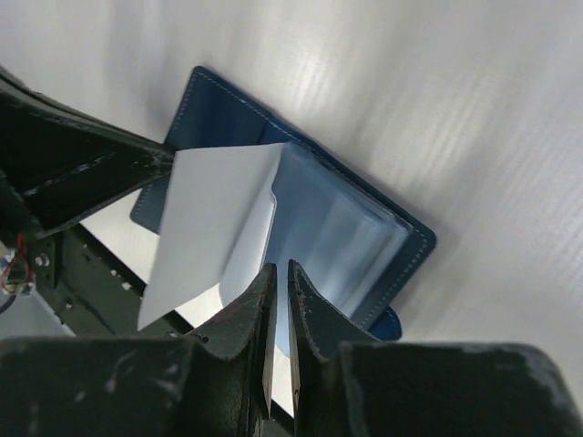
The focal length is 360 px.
Compute the depth of the surface at column 37, row 121 in camera coordinates.
Answer:
I'd say 16.7 centimetres.
closer to camera: the surface at column 276, row 87 or the surface at column 524, row 335?
Answer:
The surface at column 524, row 335 is closer to the camera.
How far is the surface at column 532, row 183 from me, looking through this camera?
Answer:
Roughly 12.8 centimetres.
How far away does the surface at column 344, row 221 sit from the point where this was shot?
Answer:
The depth is 15.8 centimetres.
